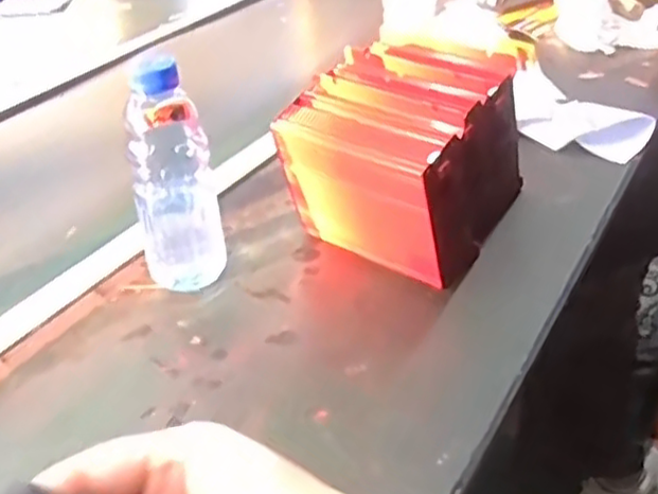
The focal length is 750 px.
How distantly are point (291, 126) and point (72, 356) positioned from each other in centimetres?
26.8

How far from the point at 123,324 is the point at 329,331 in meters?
0.181

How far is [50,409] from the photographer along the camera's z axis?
1.946ft

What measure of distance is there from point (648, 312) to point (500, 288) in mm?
349

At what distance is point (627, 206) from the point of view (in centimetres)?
109.9

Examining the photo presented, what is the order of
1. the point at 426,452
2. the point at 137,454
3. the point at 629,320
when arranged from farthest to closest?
the point at 629,320
the point at 426,452
the point at 137,454

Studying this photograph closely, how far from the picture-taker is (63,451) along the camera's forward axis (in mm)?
557

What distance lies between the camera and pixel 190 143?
658 millimetres

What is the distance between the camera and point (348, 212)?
0.689m

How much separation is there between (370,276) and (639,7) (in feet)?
2.386

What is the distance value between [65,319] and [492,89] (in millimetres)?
427

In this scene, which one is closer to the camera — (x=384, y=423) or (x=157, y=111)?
(x=384, y=423)

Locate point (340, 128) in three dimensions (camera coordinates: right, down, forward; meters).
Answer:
(0.010, -0.099, 0.633)

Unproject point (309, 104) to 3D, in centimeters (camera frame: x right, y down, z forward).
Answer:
(-1.7, -12.7, 67.4)

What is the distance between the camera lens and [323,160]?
2.152ft

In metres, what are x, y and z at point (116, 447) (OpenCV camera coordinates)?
(-0.076, 0.072, 0.273)

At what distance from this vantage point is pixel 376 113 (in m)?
0.644

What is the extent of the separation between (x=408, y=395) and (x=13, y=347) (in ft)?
1.098

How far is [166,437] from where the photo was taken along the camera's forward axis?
278 mm

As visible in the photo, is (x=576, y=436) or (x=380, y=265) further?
(x=576, y=436)

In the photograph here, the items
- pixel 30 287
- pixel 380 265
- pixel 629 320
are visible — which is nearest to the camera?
pixel 380 265

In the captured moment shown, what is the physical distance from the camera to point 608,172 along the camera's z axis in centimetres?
82.2

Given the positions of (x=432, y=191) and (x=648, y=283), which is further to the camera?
(x=648, y=283)
